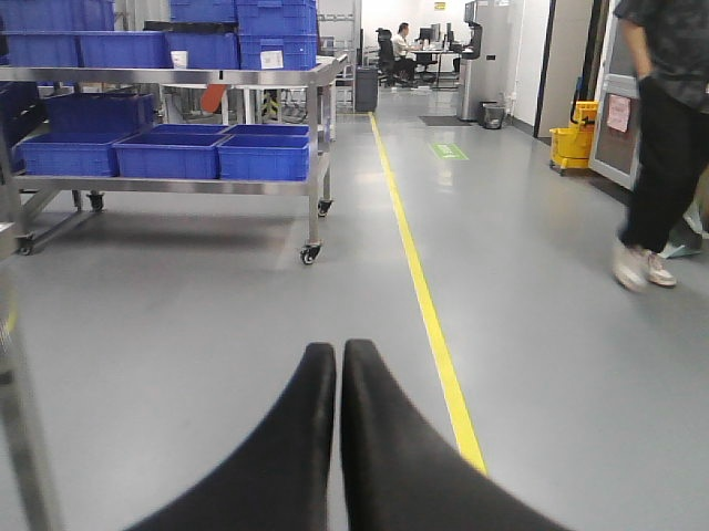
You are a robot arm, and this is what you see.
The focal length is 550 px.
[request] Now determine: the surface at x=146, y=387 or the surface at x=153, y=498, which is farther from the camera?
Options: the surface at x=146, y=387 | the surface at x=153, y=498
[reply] the surface at x=146, y=387
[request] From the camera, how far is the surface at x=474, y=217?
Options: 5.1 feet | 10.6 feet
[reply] 10.6 feet
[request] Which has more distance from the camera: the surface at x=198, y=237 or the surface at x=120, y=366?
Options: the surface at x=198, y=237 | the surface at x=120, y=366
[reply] the surface at x=198, y=237
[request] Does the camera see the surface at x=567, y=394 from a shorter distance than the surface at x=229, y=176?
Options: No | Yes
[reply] Yes
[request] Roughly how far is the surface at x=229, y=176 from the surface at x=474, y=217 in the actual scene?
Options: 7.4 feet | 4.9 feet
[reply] 4.9 feet
